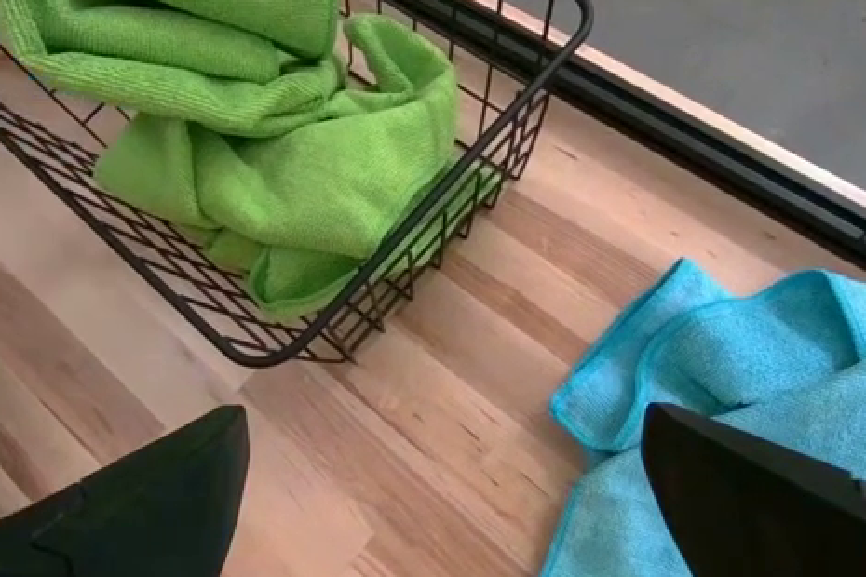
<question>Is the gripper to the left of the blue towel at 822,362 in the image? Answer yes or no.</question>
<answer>yes</answer>
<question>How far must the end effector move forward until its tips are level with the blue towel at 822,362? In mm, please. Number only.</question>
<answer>169</answer>
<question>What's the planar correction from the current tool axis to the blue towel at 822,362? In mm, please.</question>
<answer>right 193, down 61</answer>
